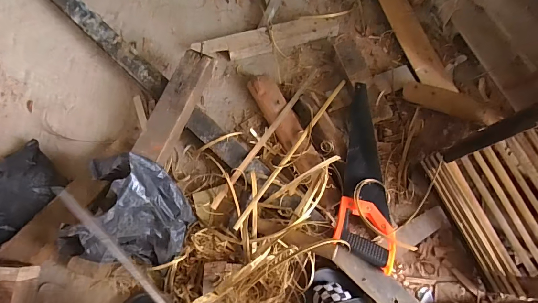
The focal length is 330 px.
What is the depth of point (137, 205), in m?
0.532
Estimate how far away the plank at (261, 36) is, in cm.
88.9
